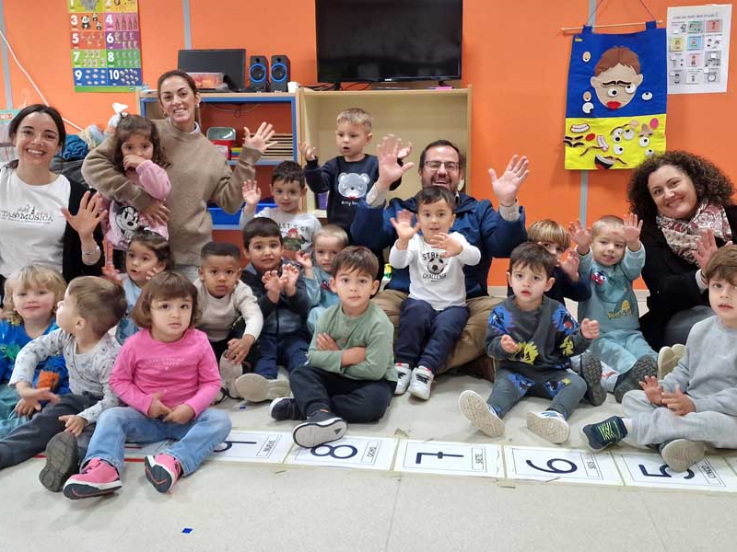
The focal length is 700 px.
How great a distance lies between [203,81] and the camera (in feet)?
14.8

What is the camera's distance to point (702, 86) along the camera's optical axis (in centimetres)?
437

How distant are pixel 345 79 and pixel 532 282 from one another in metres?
2.53

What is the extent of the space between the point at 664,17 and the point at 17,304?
4.00 m

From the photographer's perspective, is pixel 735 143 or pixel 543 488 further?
pixel 735 143

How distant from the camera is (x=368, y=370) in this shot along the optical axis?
252cm

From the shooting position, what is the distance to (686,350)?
233 centimetres

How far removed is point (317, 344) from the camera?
8.45 ft

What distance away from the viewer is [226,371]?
2.82 meters

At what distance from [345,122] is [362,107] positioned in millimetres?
1365

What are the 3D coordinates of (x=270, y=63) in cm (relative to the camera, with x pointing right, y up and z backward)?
(-65, 141, -460)

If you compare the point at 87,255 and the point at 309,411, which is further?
the point at 87,255

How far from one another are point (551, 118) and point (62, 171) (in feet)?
10.00

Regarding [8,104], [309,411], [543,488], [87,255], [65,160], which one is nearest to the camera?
[543,488]

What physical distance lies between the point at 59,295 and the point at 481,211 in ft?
6.06

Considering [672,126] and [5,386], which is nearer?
[5,386]

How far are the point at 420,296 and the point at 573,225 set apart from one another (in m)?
0.73

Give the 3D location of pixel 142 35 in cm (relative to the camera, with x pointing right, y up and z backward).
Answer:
(-159, 169, -488)

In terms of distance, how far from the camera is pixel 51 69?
5.05m

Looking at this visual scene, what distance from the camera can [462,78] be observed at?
15.1 ft

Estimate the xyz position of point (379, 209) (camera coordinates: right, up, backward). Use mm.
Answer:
(48, 303, -3159)

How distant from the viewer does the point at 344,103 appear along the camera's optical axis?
4718 millimetres

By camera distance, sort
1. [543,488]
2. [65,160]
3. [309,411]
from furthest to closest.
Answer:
[65,160], [309,411], [543,488]
